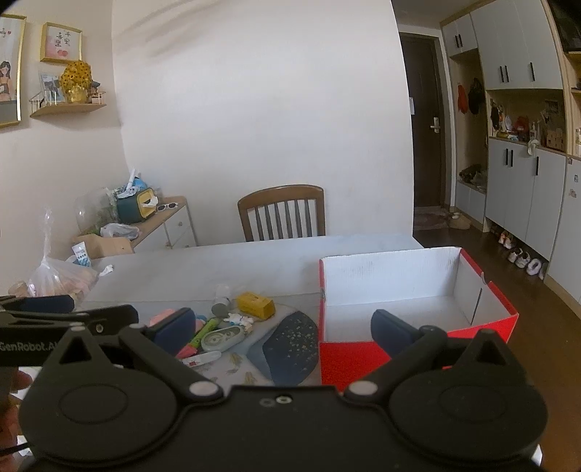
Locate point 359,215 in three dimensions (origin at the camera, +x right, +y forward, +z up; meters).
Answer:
(0.407, 1.441, 0.181)

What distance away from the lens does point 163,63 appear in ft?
3.643

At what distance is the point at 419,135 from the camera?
2569 mm

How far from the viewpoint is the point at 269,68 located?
44.63 inches

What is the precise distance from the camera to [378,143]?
1.267 meters

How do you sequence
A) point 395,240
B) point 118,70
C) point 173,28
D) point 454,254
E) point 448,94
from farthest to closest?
point 448,94
point 118,70
point 173,28
point 395,240
point 454,254

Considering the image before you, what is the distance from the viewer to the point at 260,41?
1.067 m

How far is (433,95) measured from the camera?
2.359 m

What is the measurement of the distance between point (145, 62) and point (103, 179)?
0.704 meters

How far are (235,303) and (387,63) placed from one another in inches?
52.66

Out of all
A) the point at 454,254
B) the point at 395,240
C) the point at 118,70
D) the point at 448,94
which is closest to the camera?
the point at 454,254

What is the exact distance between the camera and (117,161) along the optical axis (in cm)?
125.6

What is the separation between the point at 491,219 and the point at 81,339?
2842mm

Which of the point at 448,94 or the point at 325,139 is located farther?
the point at 448,94

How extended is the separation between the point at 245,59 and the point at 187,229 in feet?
3.159

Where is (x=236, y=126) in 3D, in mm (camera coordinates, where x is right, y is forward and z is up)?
(-249, 1270, 623)

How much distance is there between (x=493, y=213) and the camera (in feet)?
6.468

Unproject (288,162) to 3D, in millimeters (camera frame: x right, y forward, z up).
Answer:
(19, 1343, 439)

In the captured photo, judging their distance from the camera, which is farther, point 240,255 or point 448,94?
point 448,94

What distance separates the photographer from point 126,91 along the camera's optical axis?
116.9cm

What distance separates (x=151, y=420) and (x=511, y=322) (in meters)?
0.390

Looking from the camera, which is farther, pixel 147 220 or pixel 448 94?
pixel 448 94

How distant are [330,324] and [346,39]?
1.343m
